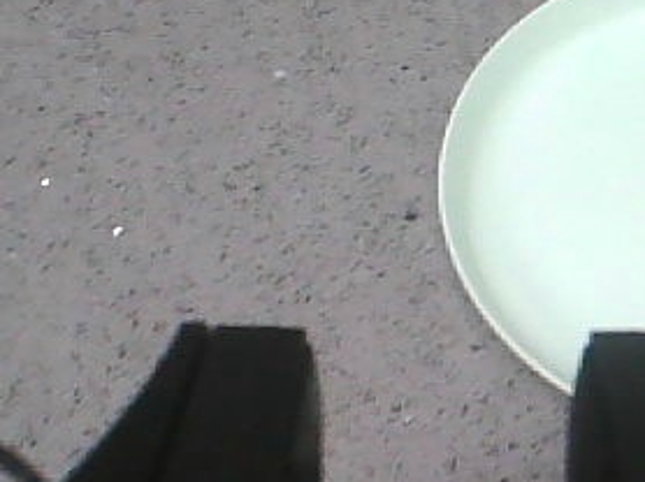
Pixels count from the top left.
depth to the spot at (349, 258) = 39.6 cm
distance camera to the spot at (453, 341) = 37.2 cm
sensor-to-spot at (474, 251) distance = 37.2 cm
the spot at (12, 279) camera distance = 41.9 cm
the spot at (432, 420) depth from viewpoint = 36.1 cm
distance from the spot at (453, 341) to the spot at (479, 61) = 11.6 cm
